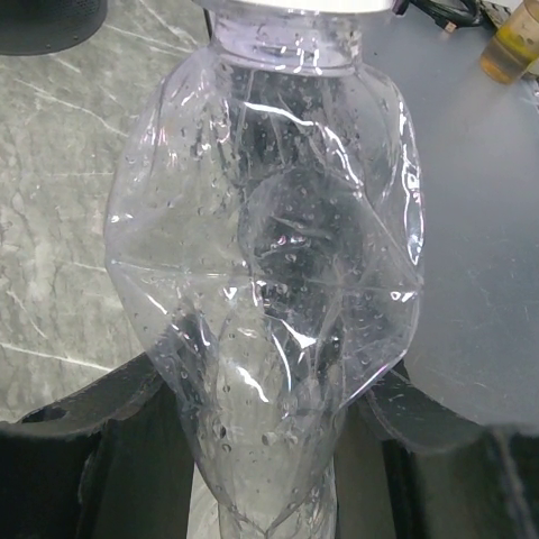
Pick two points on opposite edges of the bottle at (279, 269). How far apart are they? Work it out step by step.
Actual size ≈ 5.8 cm
Edges: (108, 269), (420, 269)
Size in pixels = 420 − 108 = 312 px
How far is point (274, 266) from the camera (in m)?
0.082
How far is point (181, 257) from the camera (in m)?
0.083
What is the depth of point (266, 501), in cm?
8.9
